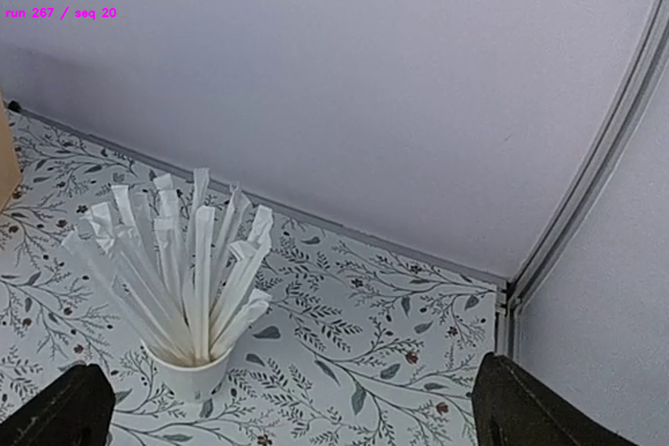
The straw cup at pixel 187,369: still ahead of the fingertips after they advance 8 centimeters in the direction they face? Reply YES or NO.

YES

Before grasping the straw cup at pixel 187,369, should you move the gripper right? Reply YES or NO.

NO

